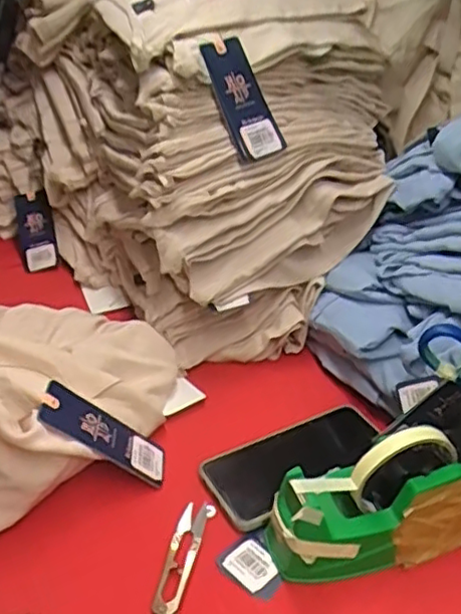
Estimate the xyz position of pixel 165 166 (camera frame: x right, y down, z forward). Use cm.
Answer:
(-6.0, -13.1, 61.9)

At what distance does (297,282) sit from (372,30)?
320 millimetres

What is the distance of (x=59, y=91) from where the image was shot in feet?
2.707

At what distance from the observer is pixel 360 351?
58.4 centimetres

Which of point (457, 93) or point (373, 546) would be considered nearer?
point (373, 546)

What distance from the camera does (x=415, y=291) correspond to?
595 millimetres

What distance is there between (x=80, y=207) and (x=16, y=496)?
0.436 m

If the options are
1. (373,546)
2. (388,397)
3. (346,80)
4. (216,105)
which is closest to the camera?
(373,546)

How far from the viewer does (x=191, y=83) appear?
63.5cm

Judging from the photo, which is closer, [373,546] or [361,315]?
[373,546]

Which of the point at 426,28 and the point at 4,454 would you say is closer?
the point at 4,454

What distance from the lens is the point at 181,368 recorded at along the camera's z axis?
645mm

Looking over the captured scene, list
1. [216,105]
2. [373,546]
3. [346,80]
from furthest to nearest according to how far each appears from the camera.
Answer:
[346,80] → [216,105] → [373,546]

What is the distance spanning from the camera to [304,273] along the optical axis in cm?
68.5

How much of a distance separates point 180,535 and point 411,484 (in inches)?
7.02

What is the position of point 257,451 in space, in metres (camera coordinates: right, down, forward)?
(0.024, 0.129, 0.579)

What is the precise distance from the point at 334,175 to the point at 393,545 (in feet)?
1.233

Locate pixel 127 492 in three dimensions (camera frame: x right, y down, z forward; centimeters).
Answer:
(-8.4, 15.1, 52.9)

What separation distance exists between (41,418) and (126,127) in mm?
358

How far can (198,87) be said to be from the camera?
0.641 meters

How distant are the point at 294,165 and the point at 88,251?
0.281m

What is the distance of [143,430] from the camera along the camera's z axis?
56.8 centimetres

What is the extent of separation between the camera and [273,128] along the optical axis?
652 mm
